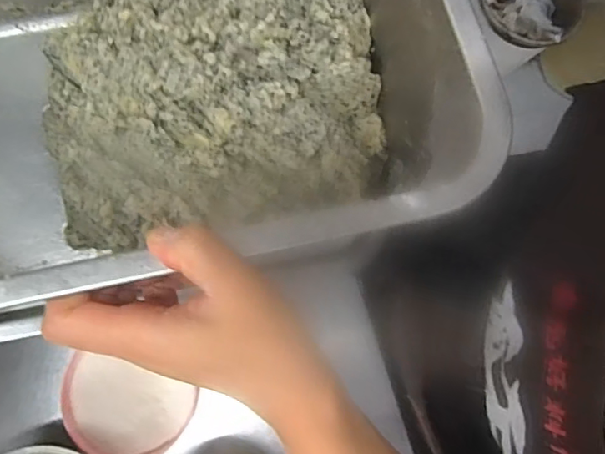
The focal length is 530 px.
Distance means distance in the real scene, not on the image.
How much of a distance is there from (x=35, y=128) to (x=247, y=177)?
0.176m

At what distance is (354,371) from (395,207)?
13.46 inches

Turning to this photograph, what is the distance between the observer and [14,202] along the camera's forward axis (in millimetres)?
373

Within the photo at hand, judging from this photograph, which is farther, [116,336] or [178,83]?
[178,83]

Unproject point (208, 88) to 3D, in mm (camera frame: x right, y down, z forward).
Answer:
(-62, -90, 329)

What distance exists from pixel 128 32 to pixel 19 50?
12.2 centimetres

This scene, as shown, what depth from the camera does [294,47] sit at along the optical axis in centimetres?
33.1

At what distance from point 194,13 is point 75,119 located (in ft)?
0.382

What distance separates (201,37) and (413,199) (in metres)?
0.182

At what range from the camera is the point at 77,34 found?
1.145ft

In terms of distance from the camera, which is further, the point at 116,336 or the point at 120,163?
the point at 120,163

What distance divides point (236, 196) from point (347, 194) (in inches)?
2.87

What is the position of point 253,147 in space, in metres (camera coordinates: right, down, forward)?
(-0.033, -0.053, 0.339)

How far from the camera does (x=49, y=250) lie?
37.1 centimetres

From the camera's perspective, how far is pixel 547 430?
0.773 ft

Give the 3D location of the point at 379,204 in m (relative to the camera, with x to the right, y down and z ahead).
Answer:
(0.034, -0.012, 0.251)

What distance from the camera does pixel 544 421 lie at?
23.8 cm

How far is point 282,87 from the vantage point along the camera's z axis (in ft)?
1.091

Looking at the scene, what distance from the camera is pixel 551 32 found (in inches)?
49.95

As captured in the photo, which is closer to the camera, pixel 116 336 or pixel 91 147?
pixel 116 336

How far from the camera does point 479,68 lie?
10.56 inches
